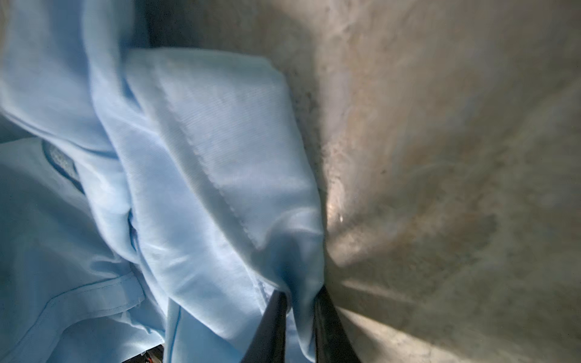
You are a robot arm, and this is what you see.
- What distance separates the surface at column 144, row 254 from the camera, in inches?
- 4.0 in.
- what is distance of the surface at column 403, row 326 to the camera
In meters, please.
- 0.079 m.
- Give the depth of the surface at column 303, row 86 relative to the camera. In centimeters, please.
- 6.1 cm.
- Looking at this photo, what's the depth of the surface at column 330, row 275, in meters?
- 0.088 m.
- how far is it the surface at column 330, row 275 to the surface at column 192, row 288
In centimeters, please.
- 7.5 cm.
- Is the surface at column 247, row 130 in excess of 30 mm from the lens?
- Yes.
